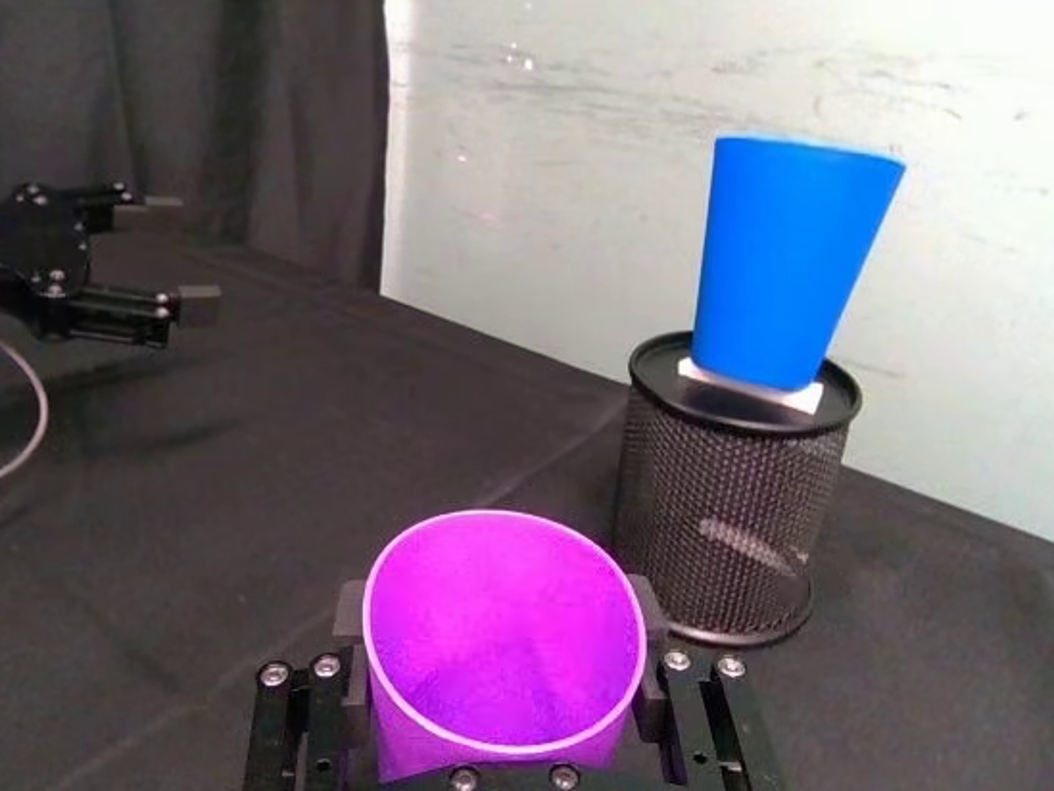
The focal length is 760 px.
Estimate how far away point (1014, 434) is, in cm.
61.4
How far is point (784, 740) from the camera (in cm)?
25.2
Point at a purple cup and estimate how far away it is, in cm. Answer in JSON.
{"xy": [502, 621], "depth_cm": 17.3}
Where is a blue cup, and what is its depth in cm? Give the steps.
Pixel: (795, 208)
Opposite edges: (776, 388), (811, 145)
Size in the image = sqrt((811 - 776)^2 + (388 - 145)^2) = 246 px
Actual size ≈ 8.2 cm
Distance from the camera = focal length * actual size / size in the image = 760 * 8.2 / 246 = 25.3 cm
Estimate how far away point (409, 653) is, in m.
0.17
